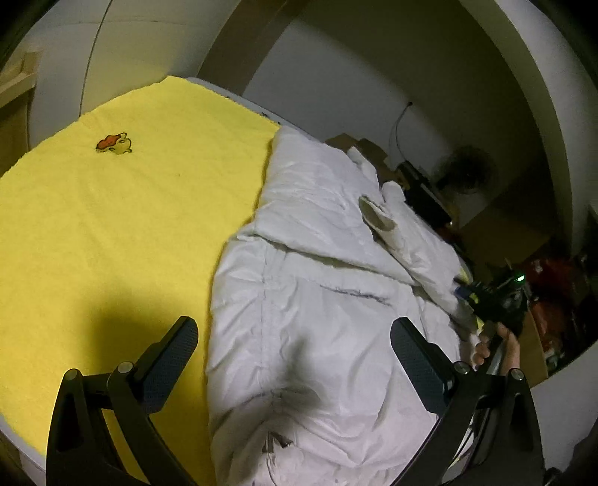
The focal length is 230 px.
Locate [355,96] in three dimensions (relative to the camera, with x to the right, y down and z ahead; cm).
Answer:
(44.8, -120.7, 143.6)

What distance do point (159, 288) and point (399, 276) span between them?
0.352 metres

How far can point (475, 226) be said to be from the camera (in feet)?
6.766

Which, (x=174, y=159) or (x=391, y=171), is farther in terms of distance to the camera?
(x=391, y=171)

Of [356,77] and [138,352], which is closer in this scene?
[138,352]

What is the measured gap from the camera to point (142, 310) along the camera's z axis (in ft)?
0.546

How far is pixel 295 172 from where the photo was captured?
0.319 metres

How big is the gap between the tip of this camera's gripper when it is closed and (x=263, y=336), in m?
0.062

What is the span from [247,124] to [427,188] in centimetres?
157.2

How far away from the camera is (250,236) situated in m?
0.228

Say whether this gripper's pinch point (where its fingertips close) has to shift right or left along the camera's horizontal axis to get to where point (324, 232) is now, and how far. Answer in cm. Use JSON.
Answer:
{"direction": "right", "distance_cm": 3.2}

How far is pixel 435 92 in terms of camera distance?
125.7cm

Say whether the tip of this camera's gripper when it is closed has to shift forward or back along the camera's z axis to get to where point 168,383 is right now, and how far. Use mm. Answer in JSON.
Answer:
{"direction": "back", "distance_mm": 56}

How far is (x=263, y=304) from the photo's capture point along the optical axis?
0.627ft

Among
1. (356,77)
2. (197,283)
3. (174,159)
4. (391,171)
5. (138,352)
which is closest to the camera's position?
(138,352)

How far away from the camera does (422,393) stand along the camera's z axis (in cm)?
7.3

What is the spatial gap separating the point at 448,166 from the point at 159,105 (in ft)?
7.178

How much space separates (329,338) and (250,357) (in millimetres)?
83

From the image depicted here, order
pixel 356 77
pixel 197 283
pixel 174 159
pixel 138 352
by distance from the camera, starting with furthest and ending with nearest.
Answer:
1. pixel 356 77
2. pixel 174 159
3. pixel 197 283
4. pixel 138 352

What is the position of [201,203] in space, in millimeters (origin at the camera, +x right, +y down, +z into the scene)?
(-125, -64, 278)

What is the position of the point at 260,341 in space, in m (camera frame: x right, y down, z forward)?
(-0.029, 0.071, 0.171)

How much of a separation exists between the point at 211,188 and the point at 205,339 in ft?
0.689

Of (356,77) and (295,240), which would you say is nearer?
(295,240)

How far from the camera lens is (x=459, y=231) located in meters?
2.096

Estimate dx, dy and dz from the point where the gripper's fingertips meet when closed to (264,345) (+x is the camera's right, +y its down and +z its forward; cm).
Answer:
(-2.6, 3.9, 4.0)

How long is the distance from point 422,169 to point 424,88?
2.538 ft

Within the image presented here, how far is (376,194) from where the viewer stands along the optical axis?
51.6cm
